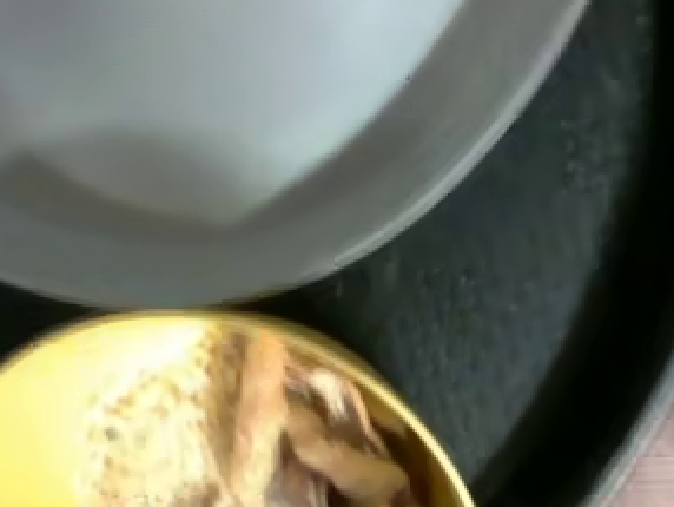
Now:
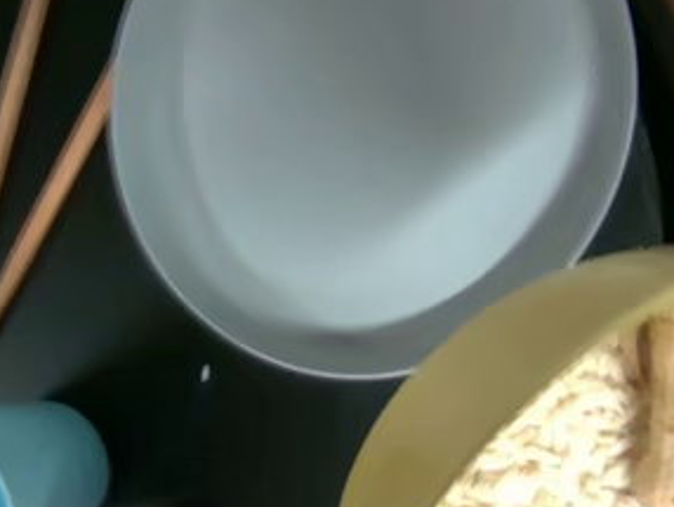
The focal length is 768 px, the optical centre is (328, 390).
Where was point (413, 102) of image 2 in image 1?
out of view
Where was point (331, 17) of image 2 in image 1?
out of view
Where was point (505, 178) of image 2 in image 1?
out of view
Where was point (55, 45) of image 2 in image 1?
out of view
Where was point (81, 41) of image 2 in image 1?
out of view
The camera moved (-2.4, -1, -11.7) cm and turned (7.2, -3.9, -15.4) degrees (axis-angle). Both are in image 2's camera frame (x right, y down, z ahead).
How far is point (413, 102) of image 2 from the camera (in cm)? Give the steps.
Same point in image 1: out of view, so can't triangulate
Estimated depth ≈ 27.9 cm
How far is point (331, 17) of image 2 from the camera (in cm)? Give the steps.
Same point in image 1: out of view, so can't triangulate
Estimated depth ≈ 28.1 cm
